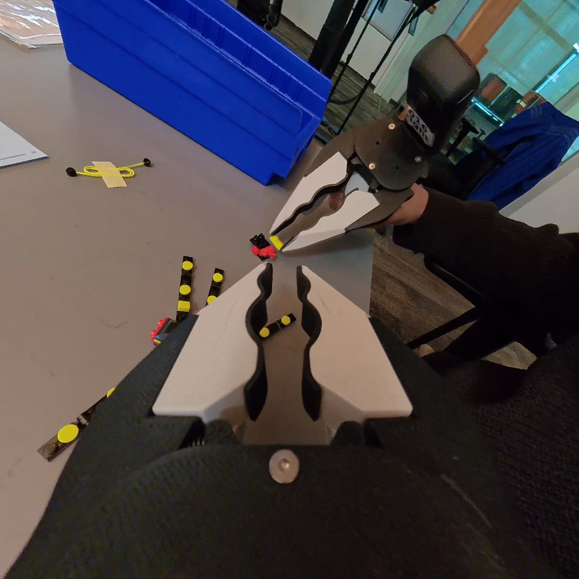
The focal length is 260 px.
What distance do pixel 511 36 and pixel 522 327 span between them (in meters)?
6.01

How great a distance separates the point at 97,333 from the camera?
0.16 meters

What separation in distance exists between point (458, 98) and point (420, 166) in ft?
0.25

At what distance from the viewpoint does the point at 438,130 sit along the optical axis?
0.641 feet

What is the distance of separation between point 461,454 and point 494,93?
6.34 metres

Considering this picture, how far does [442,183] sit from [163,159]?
195.0 centimetres

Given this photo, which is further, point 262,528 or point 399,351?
point 399,351

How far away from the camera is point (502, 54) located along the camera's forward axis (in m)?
4.01

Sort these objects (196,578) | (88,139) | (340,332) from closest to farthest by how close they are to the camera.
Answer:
1. (196,578)
2. (340,332)
3. (88,139)

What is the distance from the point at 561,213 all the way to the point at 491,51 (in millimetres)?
3689

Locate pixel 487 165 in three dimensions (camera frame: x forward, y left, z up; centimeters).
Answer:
(157.1, -121.4, 76.0)

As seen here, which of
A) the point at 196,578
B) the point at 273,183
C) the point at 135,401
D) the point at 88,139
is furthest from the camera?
the point at 273,183

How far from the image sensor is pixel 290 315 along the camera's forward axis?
0.755ft

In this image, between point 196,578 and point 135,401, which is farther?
point 135,401

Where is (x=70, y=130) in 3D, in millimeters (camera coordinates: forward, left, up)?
(245, 209, 152)

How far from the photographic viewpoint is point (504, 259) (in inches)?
12.97

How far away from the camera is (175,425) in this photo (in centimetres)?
6.1

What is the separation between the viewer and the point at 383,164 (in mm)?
240

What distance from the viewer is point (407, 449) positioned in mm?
56

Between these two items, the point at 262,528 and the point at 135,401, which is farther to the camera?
the point at 135,401

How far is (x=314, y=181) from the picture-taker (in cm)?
24.9

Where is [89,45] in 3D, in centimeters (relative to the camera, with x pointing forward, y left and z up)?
(27.9, 21.6, 26.4)

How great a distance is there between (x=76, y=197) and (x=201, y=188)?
11.3 cm
